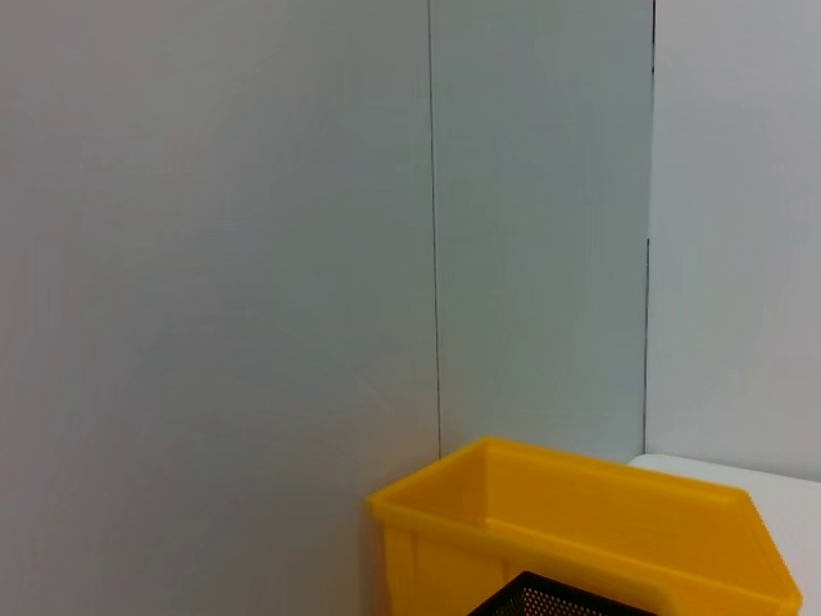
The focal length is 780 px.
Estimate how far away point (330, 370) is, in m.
0.454
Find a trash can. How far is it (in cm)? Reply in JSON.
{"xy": [577, 515], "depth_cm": 53.1}
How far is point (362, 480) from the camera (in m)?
0.485
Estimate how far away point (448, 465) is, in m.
0.531
